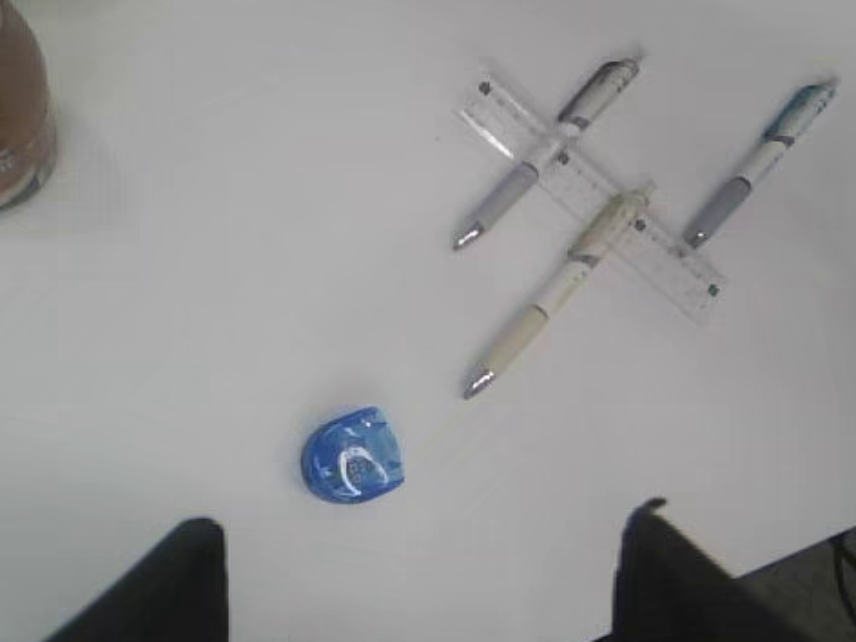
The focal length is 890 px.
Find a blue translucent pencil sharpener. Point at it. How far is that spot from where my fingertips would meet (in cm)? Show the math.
Where the fingertips would meet: pixel (424, 581), depth ≈ 12.0 cm
Blue translucent pencil sharpener: pixel (352, 461), depth ≈ 36.4 cm
Ahead = object depth - fingertip depth = 36.4 - 12.0 = 24.4 cm
Right of the fingertips ≈ -2.5 cm
Down from the fingertips ≈ 1.5 cm
Distance = sqrt(ahead^2 + right^2 + down^2) = sqrt(24.4^2 + (-2.5)^2 + 1.5^2) = 24.6 cm
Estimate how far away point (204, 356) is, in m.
0.371
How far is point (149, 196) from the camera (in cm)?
37.4
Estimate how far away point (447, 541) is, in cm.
39.3
